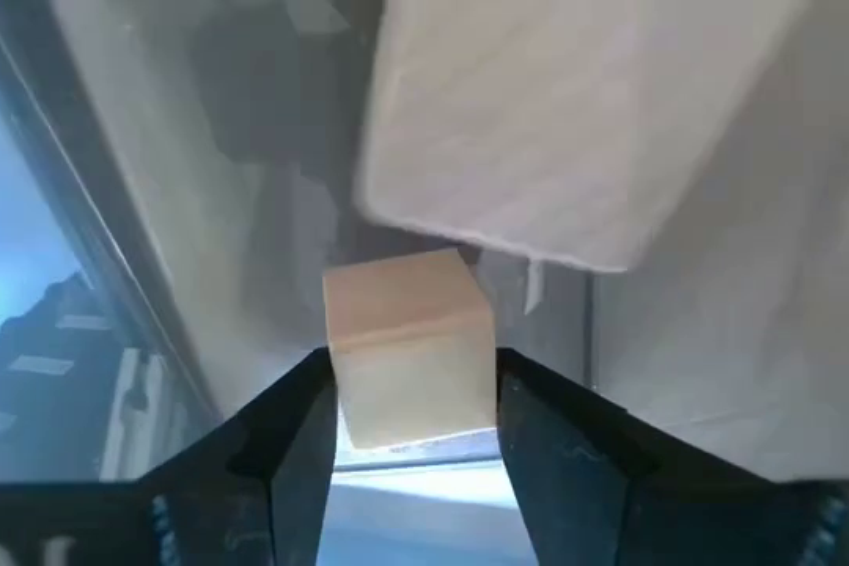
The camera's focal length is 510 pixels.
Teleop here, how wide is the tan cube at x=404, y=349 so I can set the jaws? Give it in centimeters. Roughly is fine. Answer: 3 cm
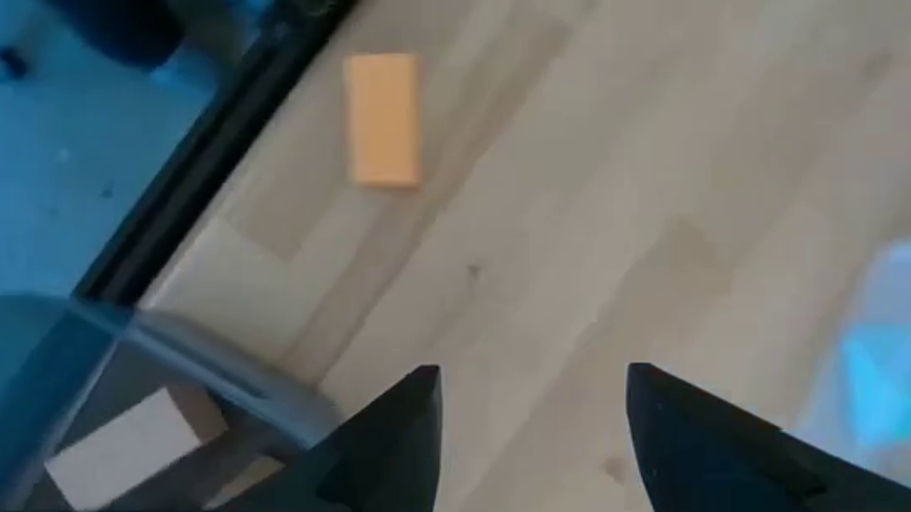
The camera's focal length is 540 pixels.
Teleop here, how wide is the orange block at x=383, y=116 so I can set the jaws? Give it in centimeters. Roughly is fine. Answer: 3 cm
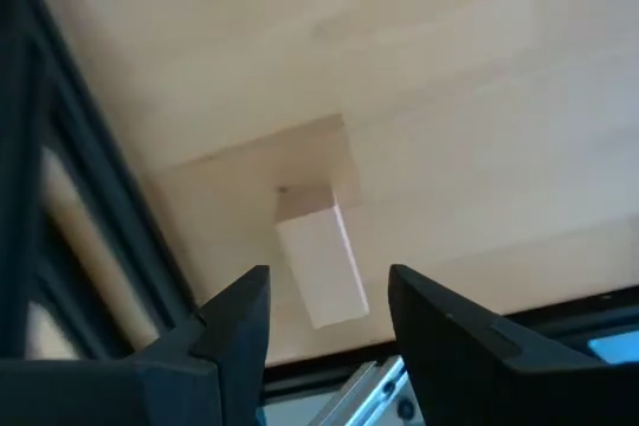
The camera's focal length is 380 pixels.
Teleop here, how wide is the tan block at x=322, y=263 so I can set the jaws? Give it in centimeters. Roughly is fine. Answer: 3 cm
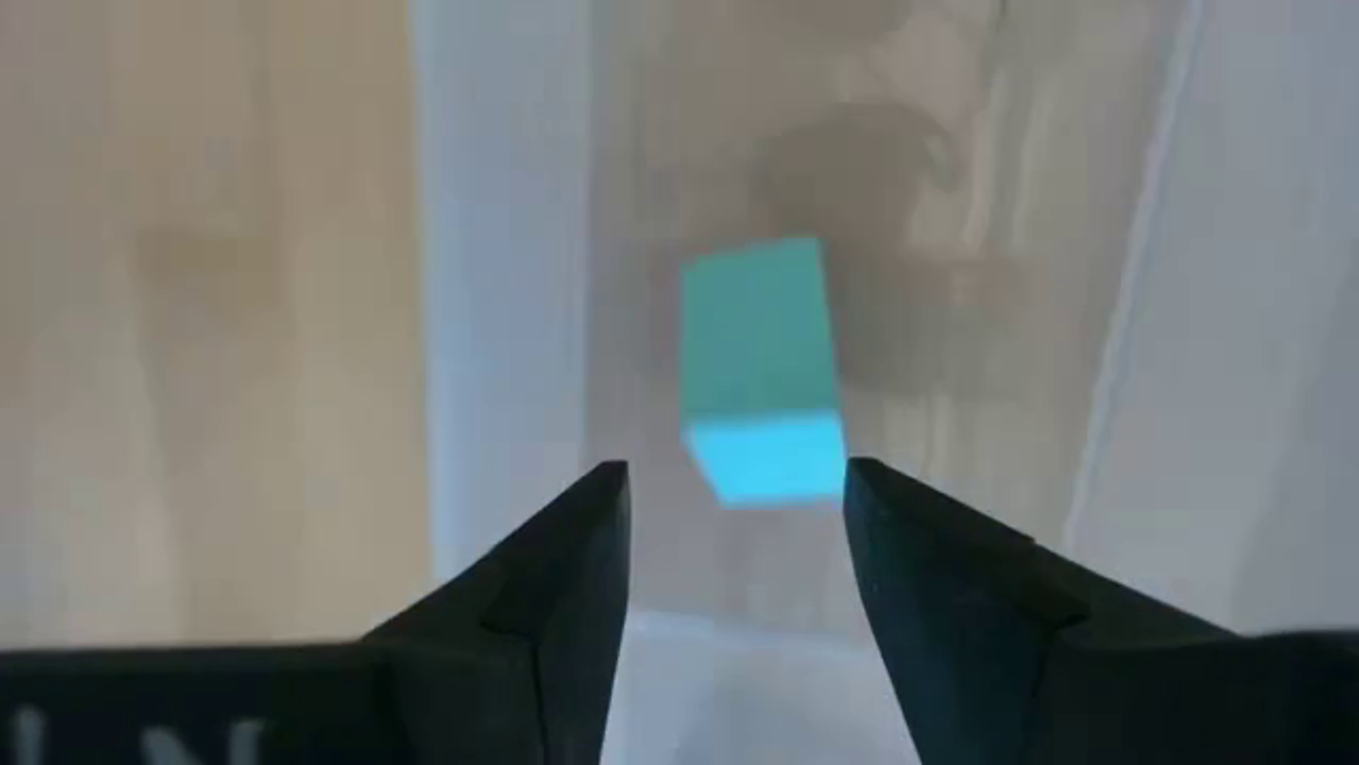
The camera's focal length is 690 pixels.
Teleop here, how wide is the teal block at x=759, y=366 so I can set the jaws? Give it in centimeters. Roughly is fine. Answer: 3 cm
